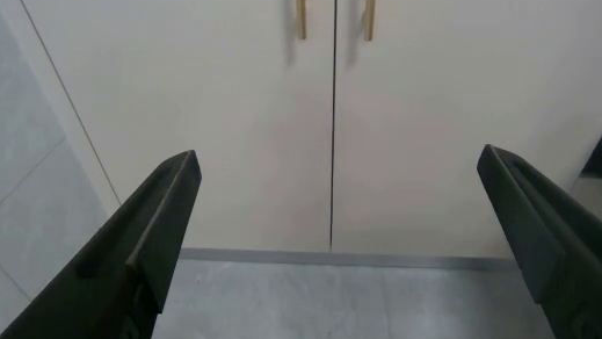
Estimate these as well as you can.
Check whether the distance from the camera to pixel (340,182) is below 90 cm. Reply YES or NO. YES
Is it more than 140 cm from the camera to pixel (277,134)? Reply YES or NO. NO
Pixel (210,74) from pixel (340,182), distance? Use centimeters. about 27.1 cm
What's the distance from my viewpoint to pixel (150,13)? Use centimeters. about 48.0 cm
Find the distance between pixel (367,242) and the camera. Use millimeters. about 727 mm
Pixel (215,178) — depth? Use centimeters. about 64.7 cm
